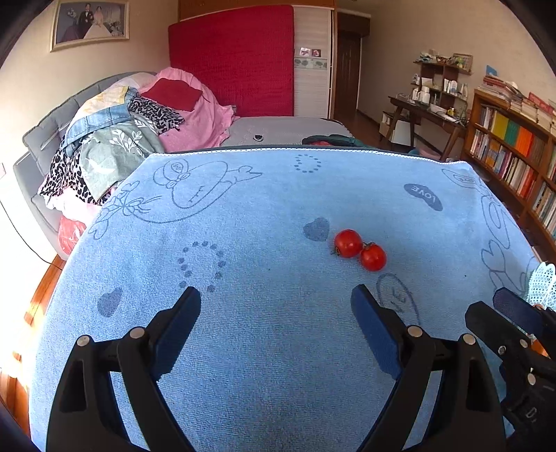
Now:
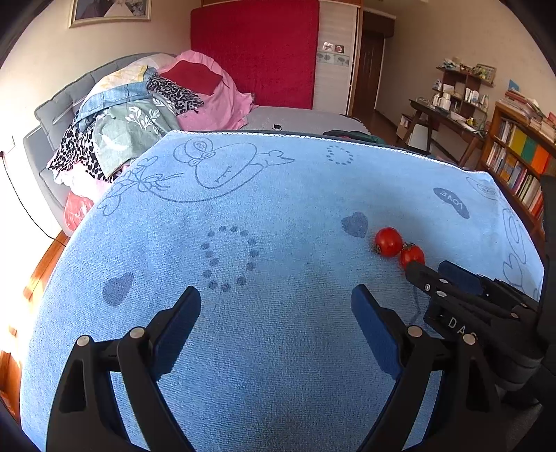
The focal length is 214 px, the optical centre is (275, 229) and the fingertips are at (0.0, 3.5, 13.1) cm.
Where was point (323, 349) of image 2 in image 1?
[283, 345]
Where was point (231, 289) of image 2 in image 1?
[202, 296]
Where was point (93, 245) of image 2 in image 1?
[87, 266]
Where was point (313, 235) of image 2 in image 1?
[275, 243]
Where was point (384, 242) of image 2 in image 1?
[342, 244]
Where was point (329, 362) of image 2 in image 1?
[289, 356]
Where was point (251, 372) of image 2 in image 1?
[220, 366]
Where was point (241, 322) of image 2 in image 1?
[211, 323]
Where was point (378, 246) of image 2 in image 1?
[336, 248]
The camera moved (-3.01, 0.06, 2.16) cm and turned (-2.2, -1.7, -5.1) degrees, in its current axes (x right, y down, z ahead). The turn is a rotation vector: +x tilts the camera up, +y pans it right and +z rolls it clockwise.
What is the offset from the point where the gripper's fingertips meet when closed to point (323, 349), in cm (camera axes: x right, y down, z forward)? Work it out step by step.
Match in image 1: (283, 345)
Lens distortion: too large to triangulate
Estimated depth ≈ 12.9 cm
Right of the camera ≈ 3.3 cm
Down from the camera ≈ 8.3 cm
From the fingertips = (right, down, depth) − fingertips = (3.3, 8.3, 12.9) − (0.0, 3.5, 13.1) = (3.3, 4.8, -0.2) cm
Is that point where the fingertips would close? no
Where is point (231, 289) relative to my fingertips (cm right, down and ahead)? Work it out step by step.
Match in image 1: (202, 296)
Lens distortion: too large to triangulate
Estimated depth ≈ 15.8 cm
Right of the camera ≈ -3.4 cm
Down from the camera ≈ 4.6 cm
From the fingertips = (right, down, depth) − fingertips = (-3.4, 4.6, 15.8) − (0.0, 3.5, 13.1) = (-3.4, 1.1, 2.7) cm
Is that point where the fingertips would close? no
